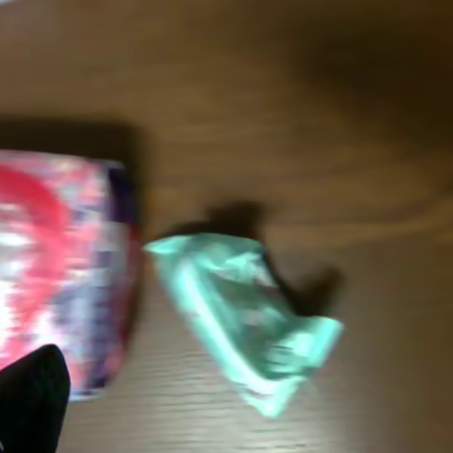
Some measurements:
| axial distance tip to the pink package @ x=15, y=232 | 0.112 m |
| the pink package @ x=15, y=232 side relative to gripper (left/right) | Left |
